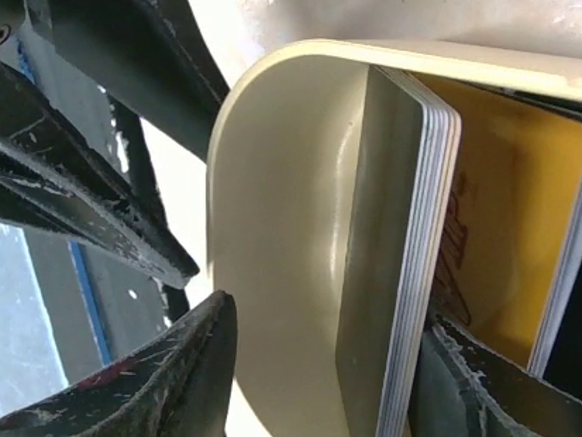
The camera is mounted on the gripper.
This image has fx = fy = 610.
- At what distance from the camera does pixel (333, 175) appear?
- Pixel (333, 175) sits about 16.1 centimetres away.
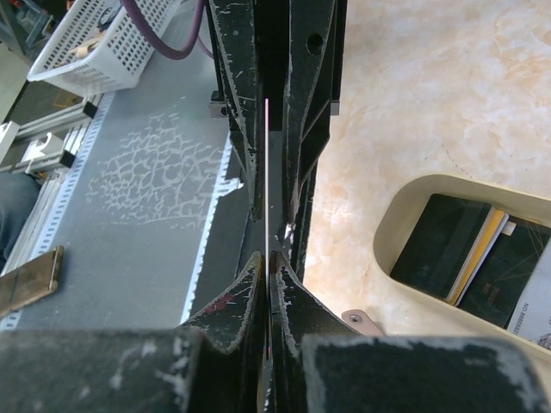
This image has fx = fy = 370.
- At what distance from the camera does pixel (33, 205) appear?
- Pixel (33, 205) sits about 73.2 centimetres away.
